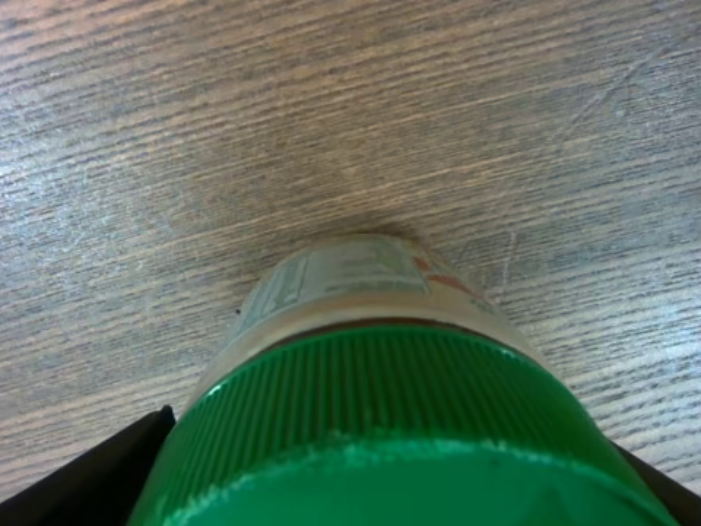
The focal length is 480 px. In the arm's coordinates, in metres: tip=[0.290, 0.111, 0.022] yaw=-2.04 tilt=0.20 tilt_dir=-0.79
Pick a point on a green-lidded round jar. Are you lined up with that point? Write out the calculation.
Green-lidded round jar: pixel (386, 421)
Spot straight below the gripper: (352, 361)
Error right in the picture ~ 0.000 m
Error up in the picture ~ 0.028 m (measured in the arm's xy plane; from this camera angle, the point appears below the landing spot)
Picture right, in the arm's axes = (cos(yaw), sin(yaw)) = (cos(-2.04), sin(-2.04)) = (-0.452, -0.892)
Picture up, in the arm's axes = (-sin(yaw), cos(yaw)) = (0.892, -0.452)
Move = error right * picture right + error up * picture up = 0.000 * (-0.452, -0.892) + 0.028 * (0.892, -0.452) = (0.025, -0.013) m
Goal = tip + move = (0.290, 0.111) + (0.025, -0.013) = (0.315, 0.098) m
Distance to move = sqrt(0.025**2 + (-0.013)**2) = 0.028 m
Lined up (within 0.02 m)? 0.028 >= 0.02, so no
